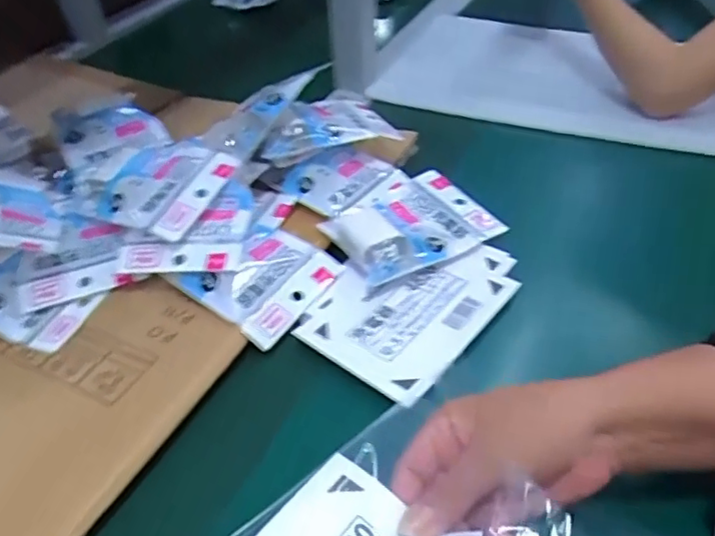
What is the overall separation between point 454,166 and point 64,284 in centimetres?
40.7

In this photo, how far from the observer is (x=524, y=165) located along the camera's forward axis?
65.8cm

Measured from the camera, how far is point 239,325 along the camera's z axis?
17.41 inches

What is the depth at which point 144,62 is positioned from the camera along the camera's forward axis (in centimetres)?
108.2

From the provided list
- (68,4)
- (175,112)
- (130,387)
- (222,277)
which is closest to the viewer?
(130,387)

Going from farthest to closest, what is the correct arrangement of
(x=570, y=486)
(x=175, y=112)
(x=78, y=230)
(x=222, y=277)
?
1. (x=175, y=112)
2. (x=78, y=230)
3. (x=222, y=277)
4. (x=570, y=486)

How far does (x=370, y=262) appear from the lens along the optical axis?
0.48 m

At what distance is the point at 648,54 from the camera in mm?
625

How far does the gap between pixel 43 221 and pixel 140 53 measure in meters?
0.68

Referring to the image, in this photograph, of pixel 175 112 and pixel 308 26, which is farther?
pixel 308 26

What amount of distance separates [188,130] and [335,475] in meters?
0.57

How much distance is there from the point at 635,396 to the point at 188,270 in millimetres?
314

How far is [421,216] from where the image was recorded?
529mm

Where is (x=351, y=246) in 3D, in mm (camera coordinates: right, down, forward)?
(-4, -17, 495)

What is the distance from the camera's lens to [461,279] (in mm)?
489

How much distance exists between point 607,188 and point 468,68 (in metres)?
0.27

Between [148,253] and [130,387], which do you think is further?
[148,253]

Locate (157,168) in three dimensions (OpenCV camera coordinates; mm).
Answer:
(-169, -84, 519)

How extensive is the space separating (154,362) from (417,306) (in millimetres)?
194

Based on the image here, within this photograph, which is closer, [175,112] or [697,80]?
[697,80]

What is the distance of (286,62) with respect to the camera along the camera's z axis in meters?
1.07

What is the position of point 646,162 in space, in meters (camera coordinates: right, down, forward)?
(0.297, -0.109, 0.630)

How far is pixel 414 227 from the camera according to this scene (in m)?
0.52
